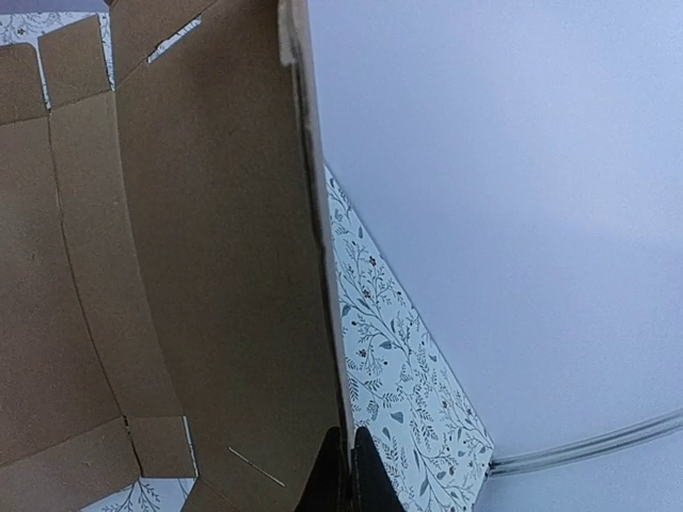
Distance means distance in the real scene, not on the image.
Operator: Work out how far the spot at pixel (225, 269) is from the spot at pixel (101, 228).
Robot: About 14.0cm.
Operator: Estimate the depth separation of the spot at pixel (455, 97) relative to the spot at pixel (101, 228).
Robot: About 30.4cm.
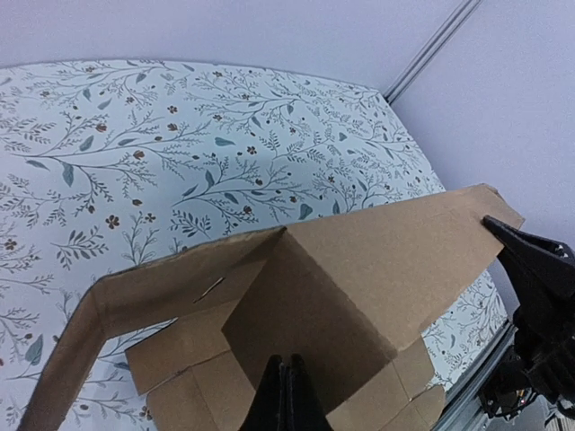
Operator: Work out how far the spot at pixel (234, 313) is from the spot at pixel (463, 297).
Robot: About 55.6cm.
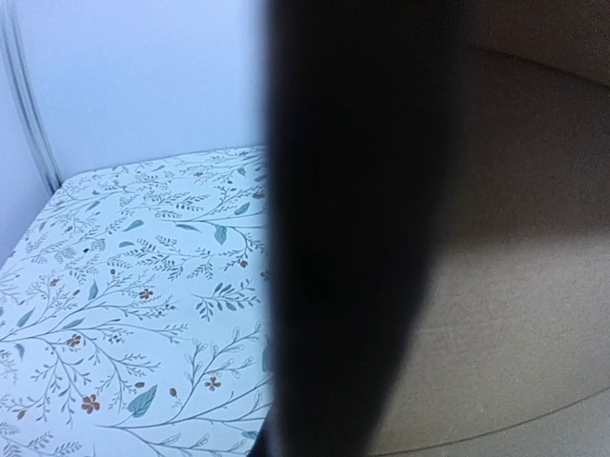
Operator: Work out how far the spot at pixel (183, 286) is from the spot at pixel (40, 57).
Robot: About 50.9cm.
